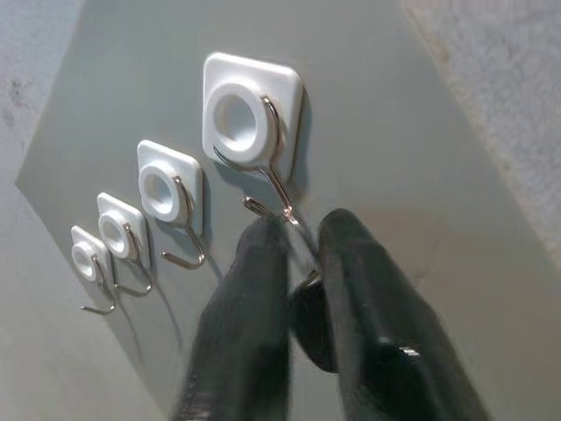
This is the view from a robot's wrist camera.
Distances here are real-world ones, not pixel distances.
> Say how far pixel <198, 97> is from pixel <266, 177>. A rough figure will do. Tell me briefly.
From pixel <198, 97> to pixel <266, 177> it is 4 cm.
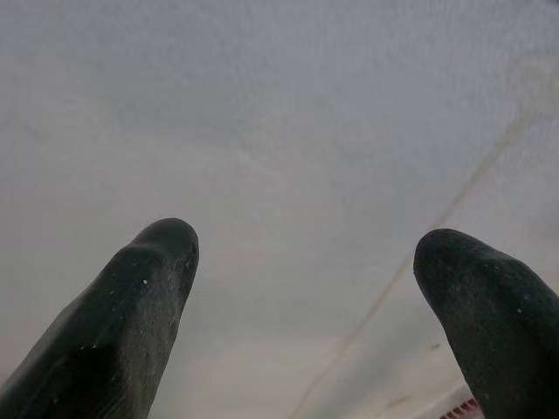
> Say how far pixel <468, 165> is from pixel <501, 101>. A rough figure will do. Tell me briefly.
From pixel <468, 165> to pixel <501, 101> it is 5 cm.
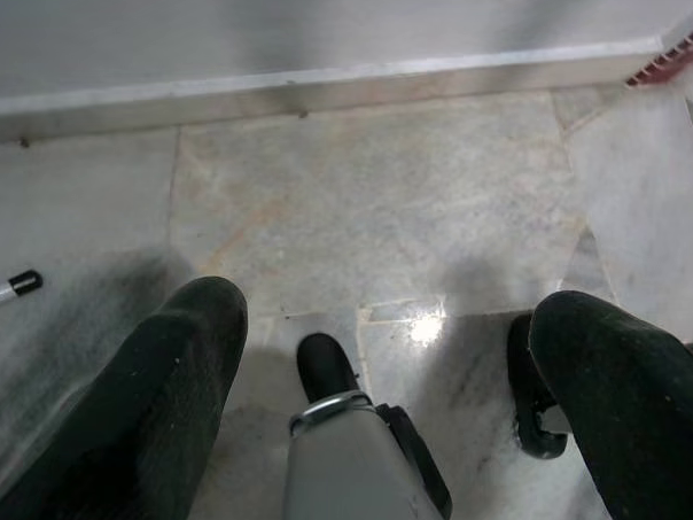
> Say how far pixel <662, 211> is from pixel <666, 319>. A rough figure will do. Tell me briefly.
From pixel <662, 211> to pixel <666, 319> it is 16 cm.
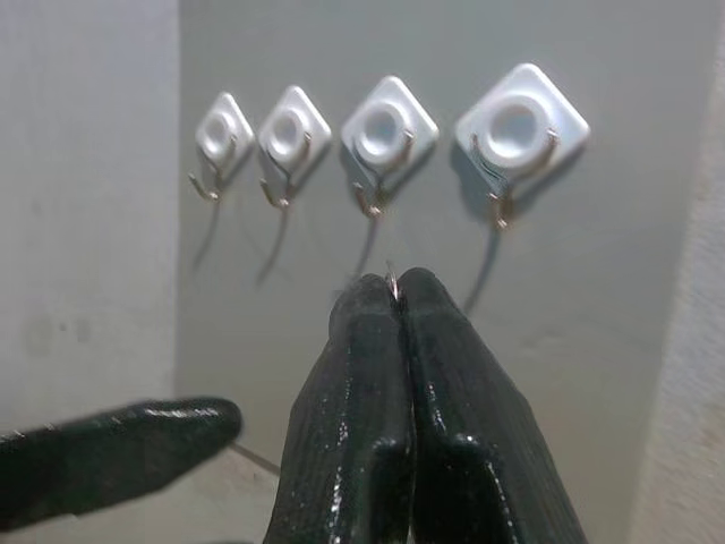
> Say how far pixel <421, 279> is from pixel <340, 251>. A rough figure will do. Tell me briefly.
From pixel <421, 279> to pixel <340, 251> it is 15 cm.
